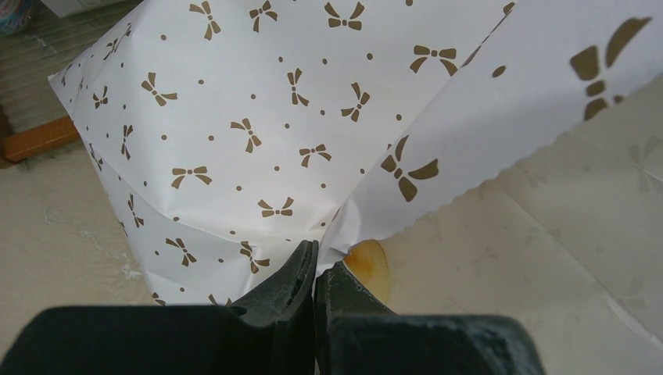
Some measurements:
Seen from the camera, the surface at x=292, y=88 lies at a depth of 19.7 cm.
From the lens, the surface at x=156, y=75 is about 18.8 cm away.
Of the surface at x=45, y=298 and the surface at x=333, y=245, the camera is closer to the surface at x=333, y=245.
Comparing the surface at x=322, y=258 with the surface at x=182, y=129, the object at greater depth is the surface at x=182, y=129.
